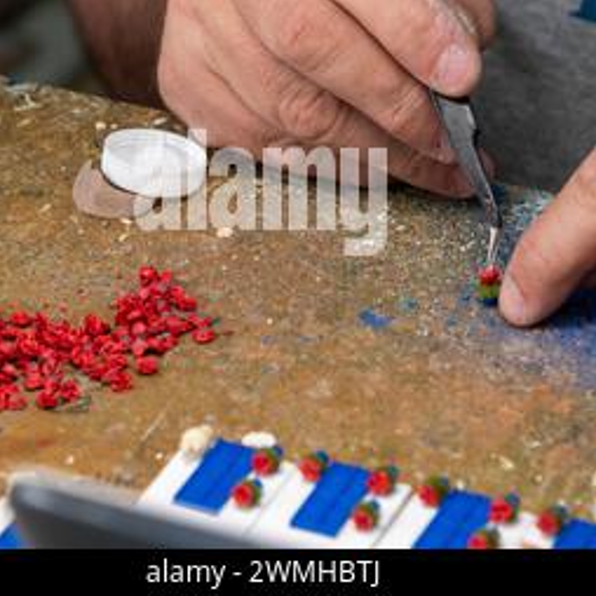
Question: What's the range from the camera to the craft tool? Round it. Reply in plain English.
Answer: The craft tool has a depth from the camera of 67 centimetres.

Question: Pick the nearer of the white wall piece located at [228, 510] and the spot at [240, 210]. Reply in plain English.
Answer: Of the two, the white wall piece located at [228, 510] and the spot at [240, 210], the one nearest the camera is the white wall piece located at [228, 510].

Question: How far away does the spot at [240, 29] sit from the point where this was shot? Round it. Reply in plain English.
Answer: The z-distance from the camera to the spot at [240, 29] is 71 centimetres.

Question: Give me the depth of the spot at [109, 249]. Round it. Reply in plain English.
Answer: The camera sees the spot at [109, 249] at a depth of 68 centimetres.

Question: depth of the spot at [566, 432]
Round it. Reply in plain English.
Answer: From the look of it, the spot at [566, 432] is 61 centimetres from the camera.

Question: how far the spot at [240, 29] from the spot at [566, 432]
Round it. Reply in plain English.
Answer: Taking depth into account, the spot at [240, 29] and the spot at [566, 432] are 17 centimetres apart.

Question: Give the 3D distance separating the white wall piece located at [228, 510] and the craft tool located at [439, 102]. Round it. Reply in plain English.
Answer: The estimated distance from the craft tool located at [439, 102] to the white wall piece located at [228, 510] is 15 centimetres.

